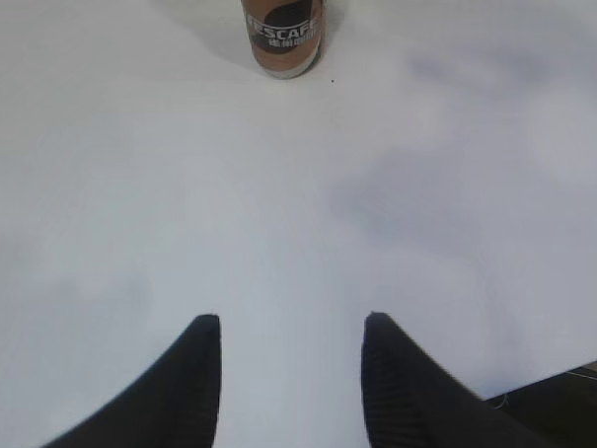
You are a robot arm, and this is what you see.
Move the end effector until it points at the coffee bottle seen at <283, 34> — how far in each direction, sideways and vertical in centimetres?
Left by 0.3 centimeters, up by 7.3 centimeters.

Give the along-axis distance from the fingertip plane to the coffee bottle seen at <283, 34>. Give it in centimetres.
24.7 centimeters.

